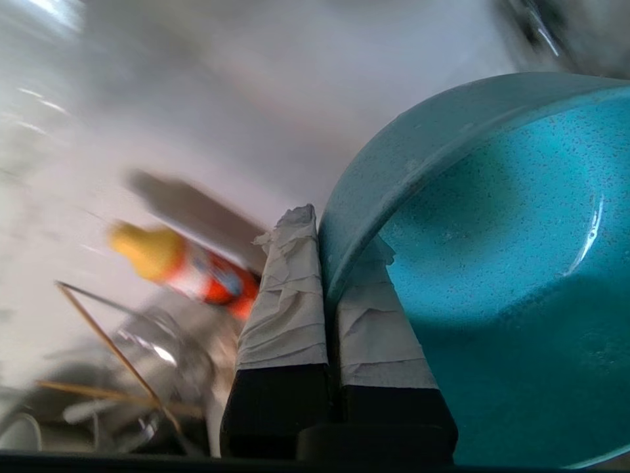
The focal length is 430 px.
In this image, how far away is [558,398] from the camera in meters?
0.17

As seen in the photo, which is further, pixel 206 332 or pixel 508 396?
pixel 206 332

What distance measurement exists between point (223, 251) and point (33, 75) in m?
0.27

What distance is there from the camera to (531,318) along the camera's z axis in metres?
0.19

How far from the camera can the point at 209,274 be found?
1.331 ft

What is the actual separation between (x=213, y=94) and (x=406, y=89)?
0.19 meters

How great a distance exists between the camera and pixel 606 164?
0.520 ft

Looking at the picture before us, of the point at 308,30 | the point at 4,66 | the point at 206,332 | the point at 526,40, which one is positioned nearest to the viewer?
the point at 4,66

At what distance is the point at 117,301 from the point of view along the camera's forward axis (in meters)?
0.51

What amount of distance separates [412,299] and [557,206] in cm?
6.6

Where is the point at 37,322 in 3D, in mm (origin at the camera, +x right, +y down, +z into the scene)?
(-344, 107, 495)

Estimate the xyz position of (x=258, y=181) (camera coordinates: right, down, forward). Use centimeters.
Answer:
(-6.2, -5.9, 46.0)

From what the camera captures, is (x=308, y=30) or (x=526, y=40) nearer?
(x=308, y=30)

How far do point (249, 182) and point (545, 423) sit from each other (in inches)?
13.87

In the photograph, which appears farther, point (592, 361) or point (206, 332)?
point (206, 332)

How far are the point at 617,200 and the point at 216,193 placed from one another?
360mm

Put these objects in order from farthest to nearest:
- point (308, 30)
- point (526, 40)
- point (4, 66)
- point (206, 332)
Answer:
point (206, 332) > point (526, 40) > point (308, 30) > point (4, 66)

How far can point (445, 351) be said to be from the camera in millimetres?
190

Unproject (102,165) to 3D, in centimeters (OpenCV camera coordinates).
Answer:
(-19.9, -6.6, 38.2)

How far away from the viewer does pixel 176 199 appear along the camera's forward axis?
0.44m

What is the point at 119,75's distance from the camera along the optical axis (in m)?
0.33

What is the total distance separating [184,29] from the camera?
1.071ft

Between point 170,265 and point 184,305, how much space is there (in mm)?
189
